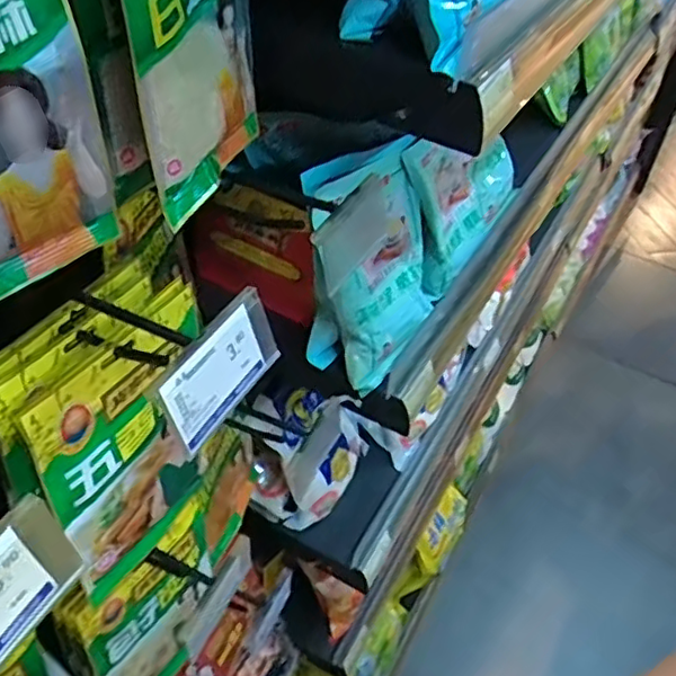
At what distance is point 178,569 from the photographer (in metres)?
0.495

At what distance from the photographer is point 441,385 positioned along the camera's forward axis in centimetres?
91.5

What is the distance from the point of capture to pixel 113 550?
16.95 inches

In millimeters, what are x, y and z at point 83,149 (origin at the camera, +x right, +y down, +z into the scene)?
(-117, -87, 319)

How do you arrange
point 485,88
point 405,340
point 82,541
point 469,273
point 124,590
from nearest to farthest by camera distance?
point 82,541
point 485,88
point 124,590
point 405,340
point 469,273

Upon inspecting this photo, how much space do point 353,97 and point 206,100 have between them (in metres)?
0.192

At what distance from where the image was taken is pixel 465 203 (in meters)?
0.694

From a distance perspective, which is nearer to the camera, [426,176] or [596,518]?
[426,176]

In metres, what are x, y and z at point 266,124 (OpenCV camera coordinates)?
(-0.059, -0.177, 0.577)

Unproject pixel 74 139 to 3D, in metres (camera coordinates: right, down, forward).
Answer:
(-0.118, -0.089, 0.312)

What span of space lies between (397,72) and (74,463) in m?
0.296

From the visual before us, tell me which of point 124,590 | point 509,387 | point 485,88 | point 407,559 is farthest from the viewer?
point 509,387

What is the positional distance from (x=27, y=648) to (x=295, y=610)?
558 mm

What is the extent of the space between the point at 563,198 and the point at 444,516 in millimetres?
679

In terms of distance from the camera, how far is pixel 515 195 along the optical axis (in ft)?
2.740

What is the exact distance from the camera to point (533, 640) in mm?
1767

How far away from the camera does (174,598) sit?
55.8 centimetres

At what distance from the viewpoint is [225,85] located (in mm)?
393

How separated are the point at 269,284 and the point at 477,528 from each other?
1.335 metres

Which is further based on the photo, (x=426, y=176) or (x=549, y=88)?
(x=549, y=88)

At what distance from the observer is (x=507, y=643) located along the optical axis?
1763 millimetres

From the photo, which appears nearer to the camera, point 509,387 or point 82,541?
point 82,541

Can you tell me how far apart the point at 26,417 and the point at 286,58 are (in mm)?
396
